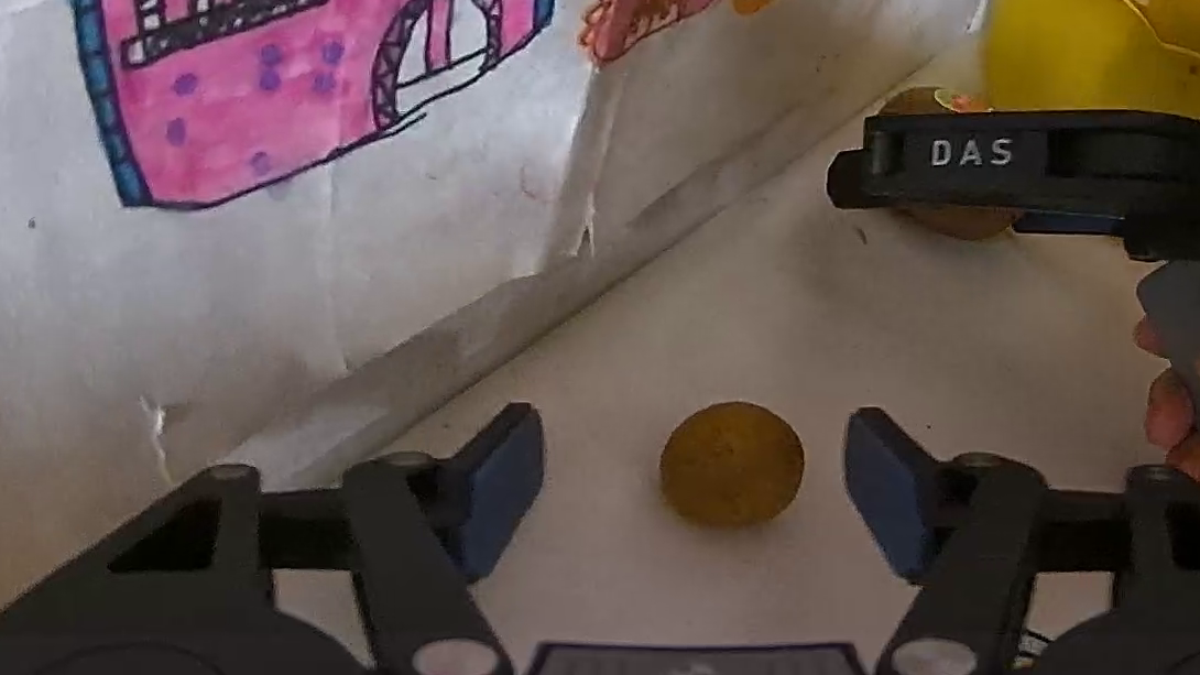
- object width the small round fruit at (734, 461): 3.1 centimeters
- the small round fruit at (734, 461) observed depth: 16.1 centimeters
